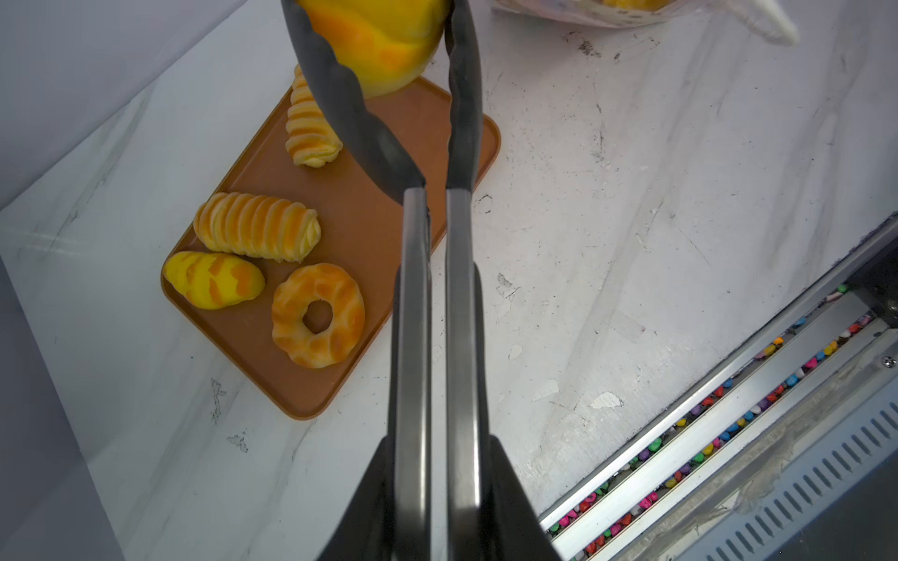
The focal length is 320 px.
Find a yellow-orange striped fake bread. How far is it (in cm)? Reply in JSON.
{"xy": [244, 225], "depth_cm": 34.5}
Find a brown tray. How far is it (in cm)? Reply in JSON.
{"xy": [344, 193], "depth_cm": 38.0}
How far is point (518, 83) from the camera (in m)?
0.378
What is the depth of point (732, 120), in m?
0.339
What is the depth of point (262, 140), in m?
0.405
